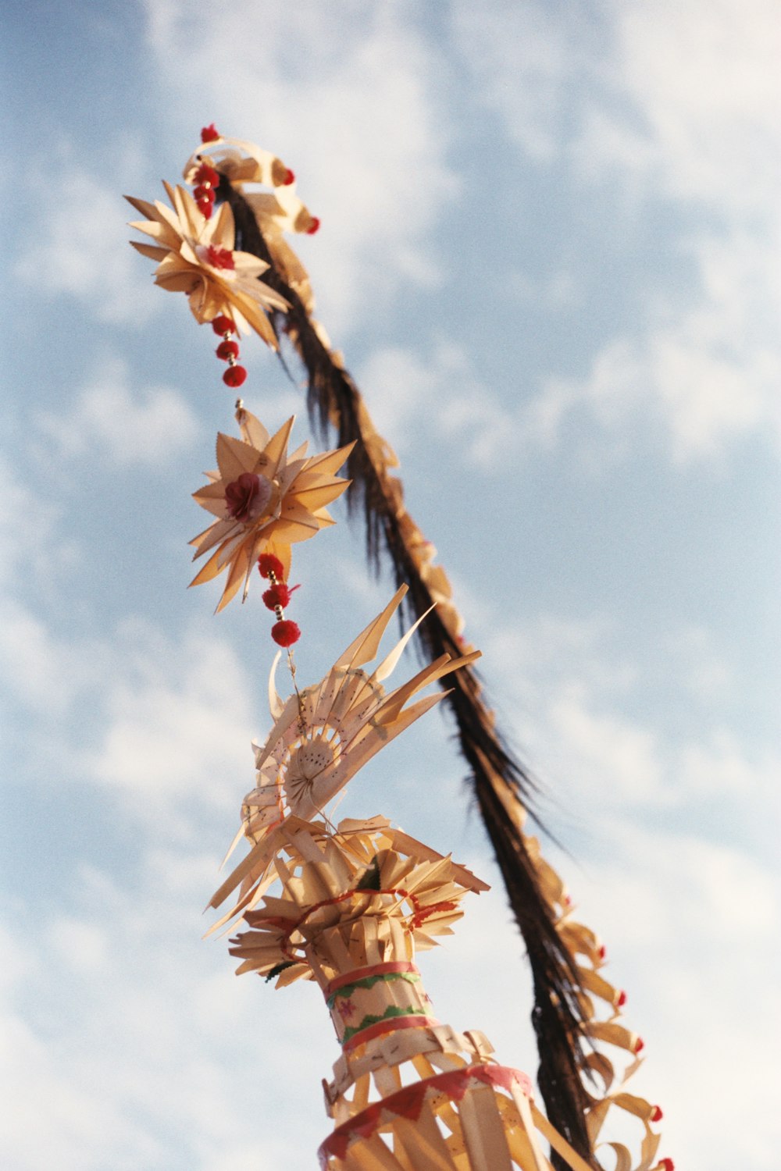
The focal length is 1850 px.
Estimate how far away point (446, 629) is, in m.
3.49
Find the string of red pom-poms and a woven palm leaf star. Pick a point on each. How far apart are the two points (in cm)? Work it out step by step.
String of red pom-poms: pixel (278, 599), depth ≈ 278.7 cm
Woven palm leaf star: pixel (337, 726), depth ≈ 257.9 cm
Difference across the image ≈ 20.0 cm
Depth difference = 278.7 - 257.9 = 20.8 cm
Total distance = √(difference across the image² + depth difference²) = √(20.0² + 20.8²) = 28.9 cm
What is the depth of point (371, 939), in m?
2.39
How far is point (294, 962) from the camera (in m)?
2.43
